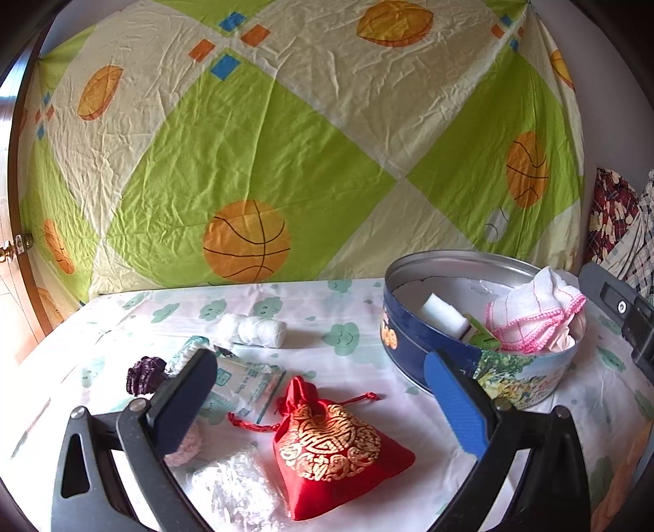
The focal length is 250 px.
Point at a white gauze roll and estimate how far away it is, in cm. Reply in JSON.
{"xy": [235, 327], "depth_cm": 28.0}
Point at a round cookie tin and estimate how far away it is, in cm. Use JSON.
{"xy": [469, 279], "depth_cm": 37.6}
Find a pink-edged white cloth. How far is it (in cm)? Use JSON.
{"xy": [532, 318], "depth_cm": 19.9}
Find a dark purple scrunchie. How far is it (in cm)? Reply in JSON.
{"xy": [146, 375], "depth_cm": 18.8}
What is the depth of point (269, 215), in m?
0.366
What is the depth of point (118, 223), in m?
0.353
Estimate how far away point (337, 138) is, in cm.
31.8
